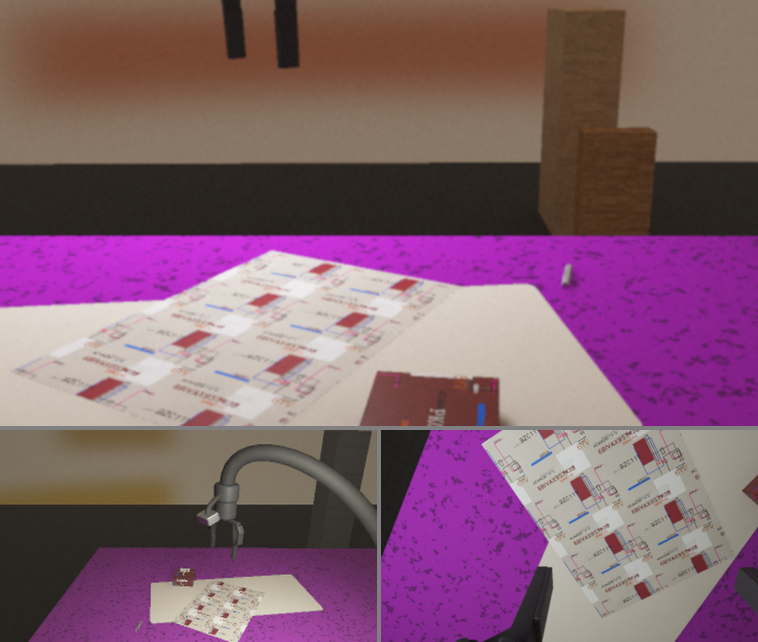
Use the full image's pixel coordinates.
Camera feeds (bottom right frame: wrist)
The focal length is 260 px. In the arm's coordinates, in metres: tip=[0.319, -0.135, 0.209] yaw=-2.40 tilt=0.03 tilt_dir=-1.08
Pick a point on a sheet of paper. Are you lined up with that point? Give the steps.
Sheet of paper: pixel (613, 483)
Spot straight below the gripper: (608, 492)
Offset right in the image ≈ 0.004 m
Offset up in the image ≈ 0.011 m
Image right, in the arm's axes = (cos(yaw), sin(yaw)) = (cos(-2.40), sin(-2.40)) = (-0.737, -0.675)
Image up, in the arm's axes = (-sin(yaw), cos(yaw)) = (0.675, -0.737)
Move = offset right * image right + offset up * image up = 0.004 * (-0.737, -0.675) + 0.011 * (0.675, -0.737) = (0.004, -0.011) m
Target = tip + move = (0.319, -0.135) + (0.004, -0.011) = (0.323, -0.146) m
Distance to move = sqrt(0.004^2 + (-0.011)^2) = 0.012 m
Lined up (within 0.02 m)? 0.012 < 0.02, so yes
